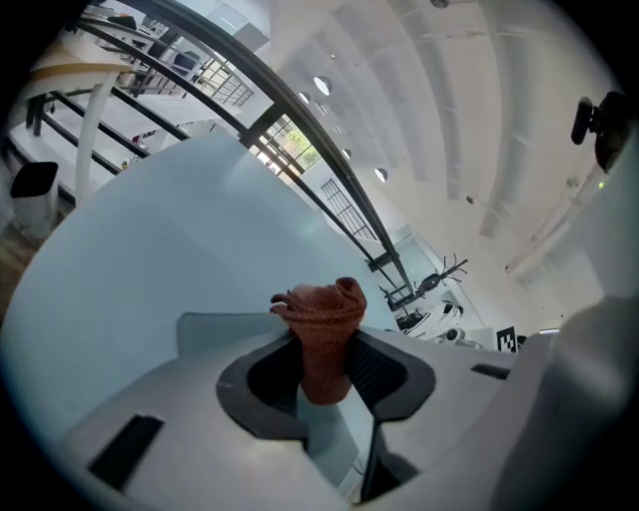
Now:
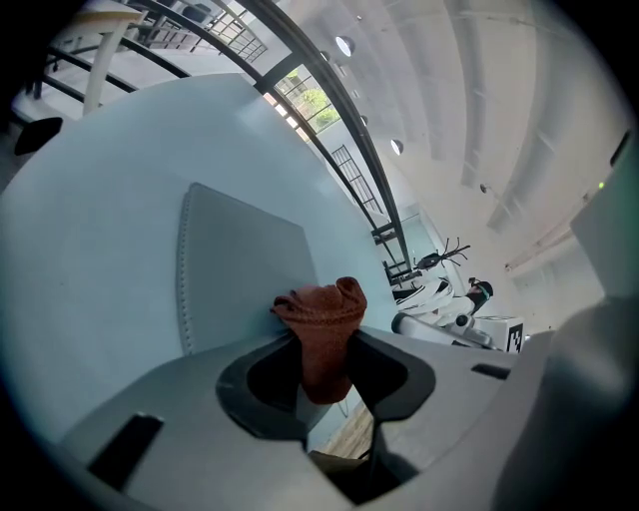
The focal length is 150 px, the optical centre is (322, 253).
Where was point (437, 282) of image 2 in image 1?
[442, 306]
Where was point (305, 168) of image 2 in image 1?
[296, 224]
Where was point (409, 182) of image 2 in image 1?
[398, 205]
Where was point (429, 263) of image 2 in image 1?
[431, 285]
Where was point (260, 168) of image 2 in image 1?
[250, 247]
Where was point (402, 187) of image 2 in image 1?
[392, 211]
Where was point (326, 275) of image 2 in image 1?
hidden
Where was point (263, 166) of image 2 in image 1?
[253, 243]
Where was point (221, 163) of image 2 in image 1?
[208, 259]
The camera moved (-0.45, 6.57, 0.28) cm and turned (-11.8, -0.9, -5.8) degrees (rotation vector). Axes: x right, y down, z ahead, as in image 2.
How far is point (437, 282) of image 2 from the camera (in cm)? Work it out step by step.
Match in image 1: (442, 306)
Lens distortion: too large to triangulate
Depth ≈ 87.9 cm
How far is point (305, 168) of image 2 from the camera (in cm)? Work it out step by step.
Match in image 1: (296, 224)
Lens distortion: too large to triangulate
Depth ≈ 37.9 cm
